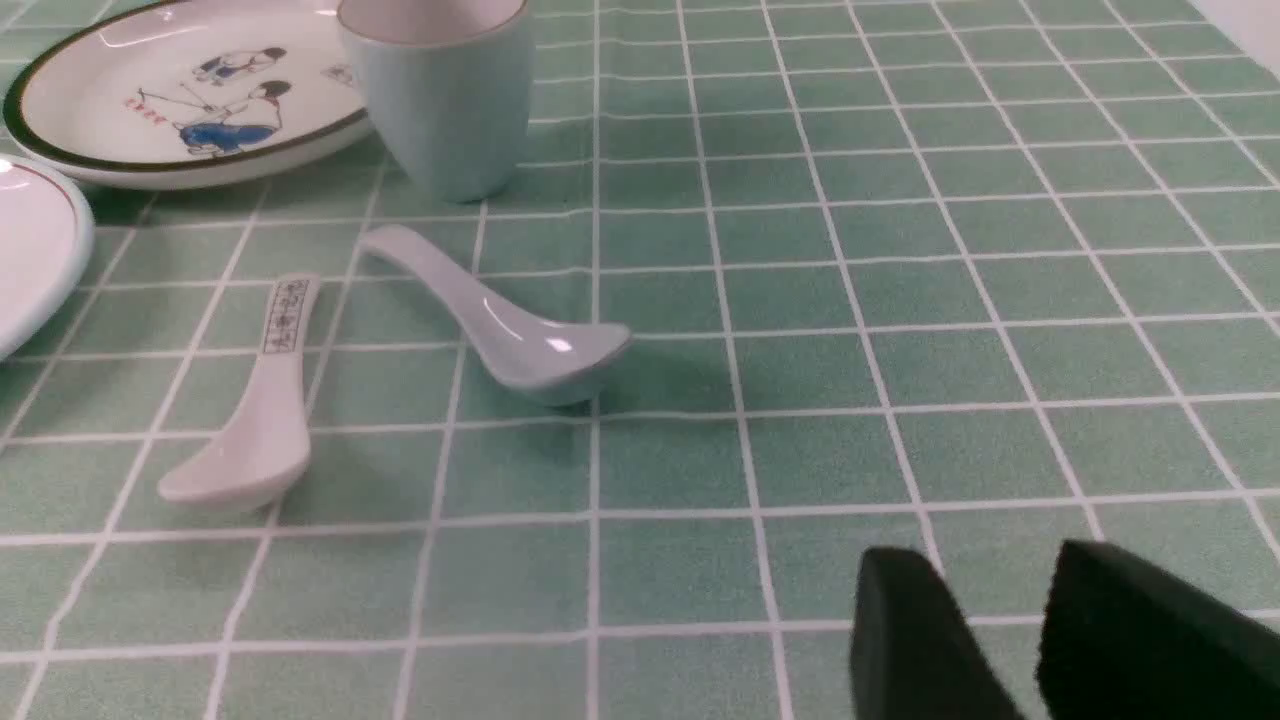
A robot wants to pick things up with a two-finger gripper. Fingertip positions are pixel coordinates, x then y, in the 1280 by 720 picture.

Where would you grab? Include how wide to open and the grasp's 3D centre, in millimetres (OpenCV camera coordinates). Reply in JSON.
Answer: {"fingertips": [[431, 361], [527, 298]], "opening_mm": 45, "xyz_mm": [-64, -17, 329]}

